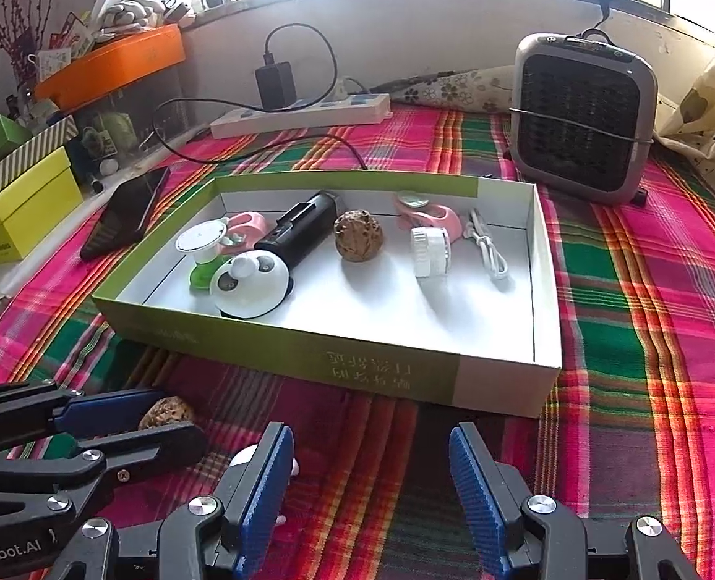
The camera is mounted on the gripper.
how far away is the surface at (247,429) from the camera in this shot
0.155 meters.
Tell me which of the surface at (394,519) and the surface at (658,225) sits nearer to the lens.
The surface at (394,519).
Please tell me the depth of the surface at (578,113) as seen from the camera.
0.231 meters.
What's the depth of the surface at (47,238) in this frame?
0.390 meters.
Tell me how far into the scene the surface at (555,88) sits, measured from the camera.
0.233 meters.
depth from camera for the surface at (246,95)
0.594 meters.
